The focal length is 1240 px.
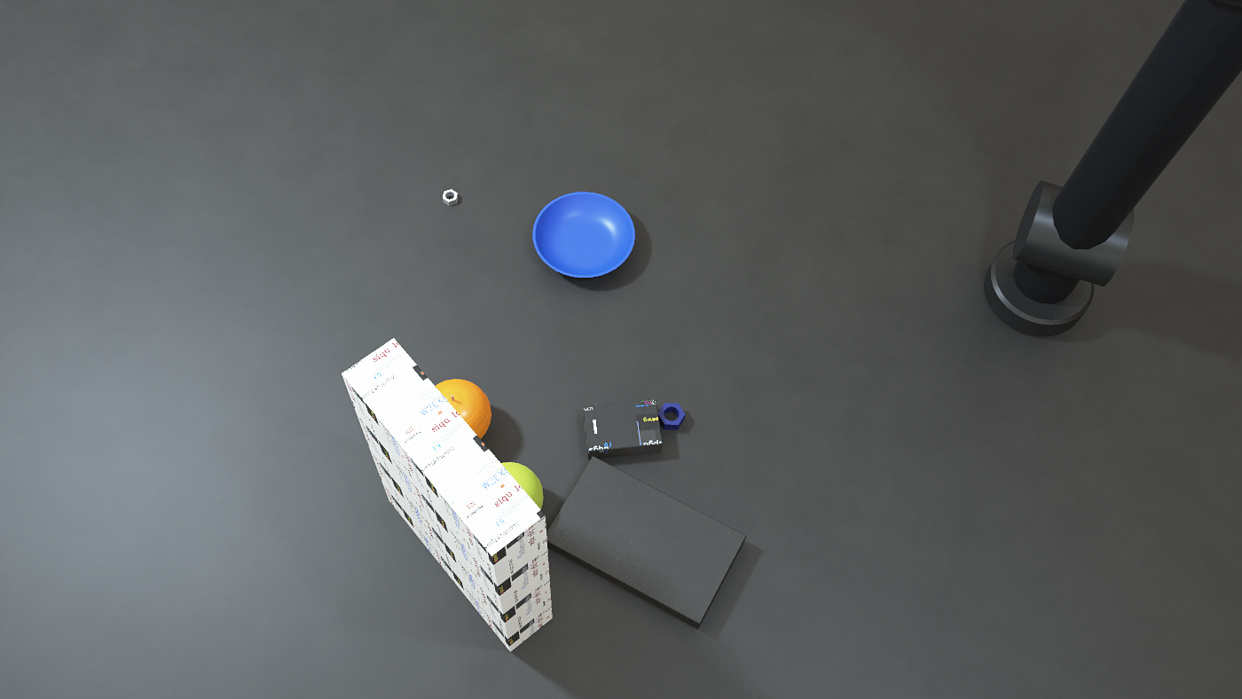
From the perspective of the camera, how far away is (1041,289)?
4.482ft

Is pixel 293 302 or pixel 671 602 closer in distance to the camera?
pixel 671 602

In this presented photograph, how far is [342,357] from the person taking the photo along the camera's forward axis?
136.7cm

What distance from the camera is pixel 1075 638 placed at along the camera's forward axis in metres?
1.244

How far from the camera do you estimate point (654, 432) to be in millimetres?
1310

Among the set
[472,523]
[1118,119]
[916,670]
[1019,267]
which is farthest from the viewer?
[1019,267]

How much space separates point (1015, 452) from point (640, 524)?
0.418 meters

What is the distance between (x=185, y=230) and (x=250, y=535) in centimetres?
39.1

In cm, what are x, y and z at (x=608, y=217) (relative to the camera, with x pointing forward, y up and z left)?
(145.3, 15.4, 1.5)

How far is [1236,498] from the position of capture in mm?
1321

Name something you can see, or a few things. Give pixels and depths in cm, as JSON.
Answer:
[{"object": "box", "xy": [645, 541], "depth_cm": 125.6}, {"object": "bowl", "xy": [584, 234], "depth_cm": 144.8}]

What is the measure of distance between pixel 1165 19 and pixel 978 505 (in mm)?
766

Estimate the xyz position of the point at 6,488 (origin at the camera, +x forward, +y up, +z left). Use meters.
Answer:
(1.284, -0.144, 0.637)

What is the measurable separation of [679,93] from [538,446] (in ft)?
1.675

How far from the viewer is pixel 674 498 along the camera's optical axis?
127.8 centimetres

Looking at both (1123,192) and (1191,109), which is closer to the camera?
(1191,109)

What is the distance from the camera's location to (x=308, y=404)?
1339 millimetres

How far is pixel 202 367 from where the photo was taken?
4.450 ft
